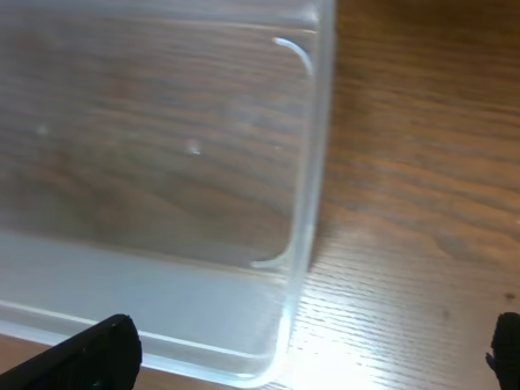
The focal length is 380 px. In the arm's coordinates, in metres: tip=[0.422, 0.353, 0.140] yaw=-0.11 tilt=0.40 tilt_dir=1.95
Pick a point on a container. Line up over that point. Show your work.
Container: pixel (135, 109)
Going straight down, the gripper lands at: (354, 244)
Gap right in the image ≈ -0.149 m
Gap up in the image ≈ 0.087 m
Image right, in the arm's axes = (cos(yaw), sin(yaw)) = (cos(-0.11), sin(-0.11)) = (0.994, -0.110)
Image up, in the arm's axes = (-sin(yaw), cos(yaw)) = (0.110, 0.994)
Move = gap right × image right + gap up × image up = -0.149 × (0.994, -0.110) + 0.087 × (0.110, 0.994) = (-0.139, 0.103) m
Goal = tip + move = (0.422, 0.353) + (-0.139, 0.103) = (0.283, 0.456) m
Length of the move = √((-0.139)² + 0.103²) = 0.173 m
Lined up already (within 0.02 m)? 0.173 ≥ 0.02, so no
